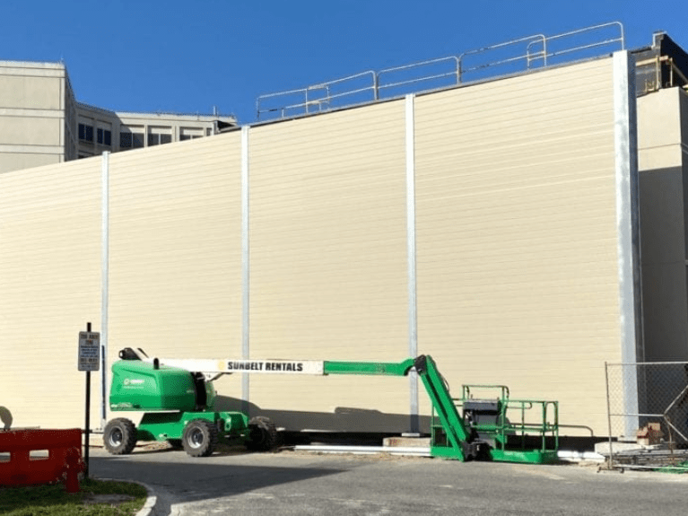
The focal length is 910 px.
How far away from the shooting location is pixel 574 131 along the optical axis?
19.6 metres

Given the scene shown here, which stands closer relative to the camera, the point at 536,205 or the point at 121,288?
the point at 536,205

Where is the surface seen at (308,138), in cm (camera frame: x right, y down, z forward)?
(-92, -305, 2341)

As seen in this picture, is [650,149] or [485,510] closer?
[485,510]

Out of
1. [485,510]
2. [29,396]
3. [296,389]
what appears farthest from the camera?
[29,396]

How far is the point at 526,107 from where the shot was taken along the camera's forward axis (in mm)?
20302

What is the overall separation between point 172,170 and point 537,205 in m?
10.6

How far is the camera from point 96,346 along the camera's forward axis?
1525cm

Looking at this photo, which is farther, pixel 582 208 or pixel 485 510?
pixel 582 208

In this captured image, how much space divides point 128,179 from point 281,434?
8.65m

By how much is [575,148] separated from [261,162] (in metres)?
8.45

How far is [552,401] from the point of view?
18529mm

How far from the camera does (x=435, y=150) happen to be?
70.4 ft

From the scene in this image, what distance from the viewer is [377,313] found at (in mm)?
21954

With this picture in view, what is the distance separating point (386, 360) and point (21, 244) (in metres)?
13.1

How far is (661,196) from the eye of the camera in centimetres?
2136

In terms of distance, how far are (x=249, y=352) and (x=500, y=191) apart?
7.80 m

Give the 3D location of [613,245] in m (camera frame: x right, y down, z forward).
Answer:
(5.63, -0.26, 18.90)

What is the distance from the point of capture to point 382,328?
71.7 feet

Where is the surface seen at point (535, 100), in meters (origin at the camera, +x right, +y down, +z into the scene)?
(4.26, -3.50, 20.20)

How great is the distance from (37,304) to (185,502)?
55.6ft

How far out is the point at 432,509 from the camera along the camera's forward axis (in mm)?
11482

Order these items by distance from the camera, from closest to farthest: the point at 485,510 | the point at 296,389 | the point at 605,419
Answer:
the point at 485,510, the point at 605,419, the point at 296,389
